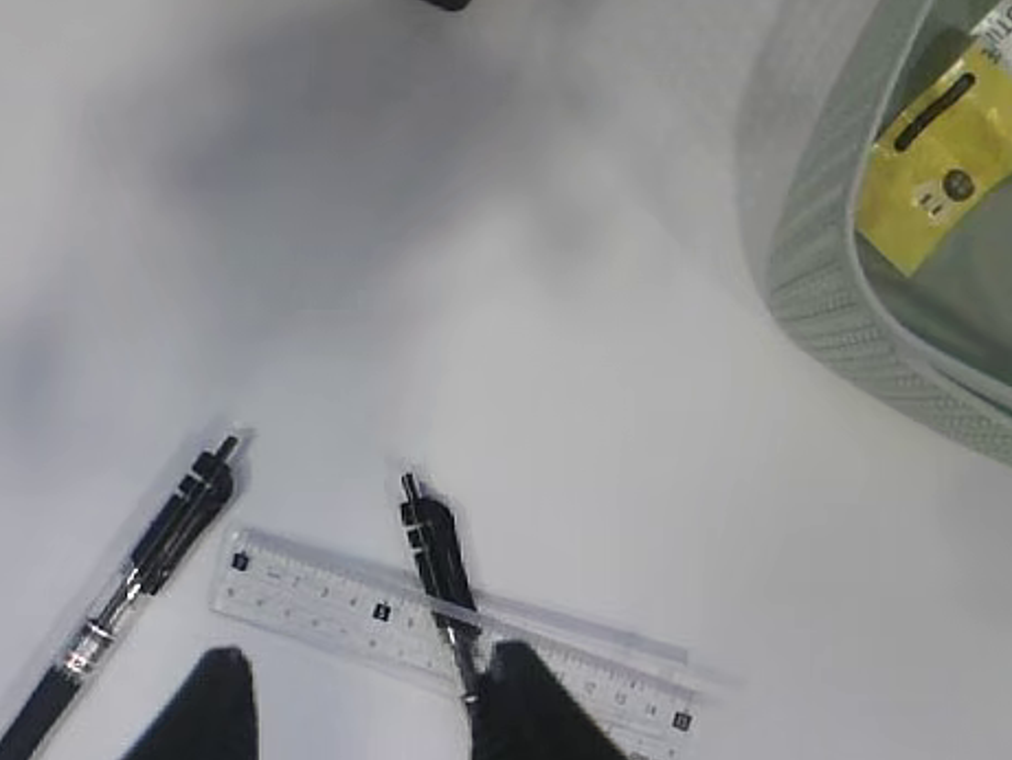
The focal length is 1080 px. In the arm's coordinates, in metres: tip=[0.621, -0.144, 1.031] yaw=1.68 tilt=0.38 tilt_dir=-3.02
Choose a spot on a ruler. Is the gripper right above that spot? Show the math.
Ruler: pixel (323, 600)
Where the gripper would land: (350, 491)
Offset right in the picture ≈ -0.009 m
Offset up in the picture ≈ -0.035 m
Picture right, in the arm's axes = (cos(yaw), sin(yaw)) = (cos(1.68), sin(1.68)) = (-0.109, 0.994)
Picture up, in the arm's axes = (-sin(yaw), cos(yaw)) = (-0.994, -0.109)
Move = offset right × picture right + offset up × picture up = -0.009 × (-0.109, 0.994) + (-0.035) × (-0.994, -0.109) = (0.036, -0.005) m
Goal = tip + move = (0.621, -0.144) + (0.036, -0.005) = (0.657, -0.149) m
Distance to move = √(0.036² + (-0.005)²) = 0.036 m
Lined up (within 0.02 m)? 0.036 ≥ 0.02, so no
